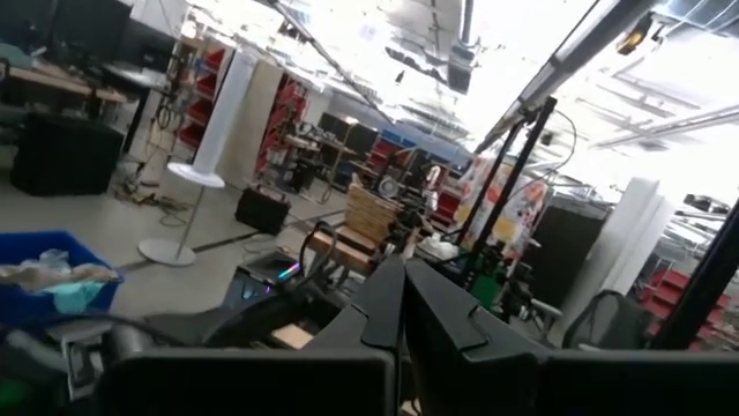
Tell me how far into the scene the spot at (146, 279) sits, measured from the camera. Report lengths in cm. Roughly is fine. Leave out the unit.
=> 243
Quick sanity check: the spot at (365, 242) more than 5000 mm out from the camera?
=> no
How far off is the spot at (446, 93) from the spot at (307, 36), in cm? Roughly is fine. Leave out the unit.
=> 213
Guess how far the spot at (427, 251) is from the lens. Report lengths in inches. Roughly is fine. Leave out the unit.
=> 77
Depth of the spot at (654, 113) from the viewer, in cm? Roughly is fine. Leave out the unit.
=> 385
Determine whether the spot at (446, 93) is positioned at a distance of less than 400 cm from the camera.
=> no
